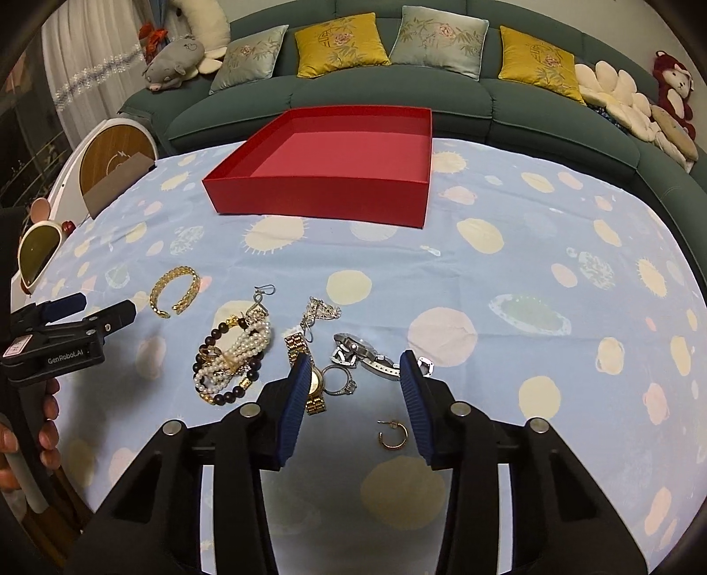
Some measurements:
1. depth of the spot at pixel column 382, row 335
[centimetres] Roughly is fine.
18 centimetres
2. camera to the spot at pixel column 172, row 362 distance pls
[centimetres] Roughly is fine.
18 centimetres
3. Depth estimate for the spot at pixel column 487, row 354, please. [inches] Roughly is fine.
6 inches
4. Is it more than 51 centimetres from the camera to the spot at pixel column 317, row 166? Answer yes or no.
no
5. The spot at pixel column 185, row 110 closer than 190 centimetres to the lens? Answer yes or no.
yes
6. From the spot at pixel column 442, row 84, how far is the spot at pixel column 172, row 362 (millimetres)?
1025 millimetres
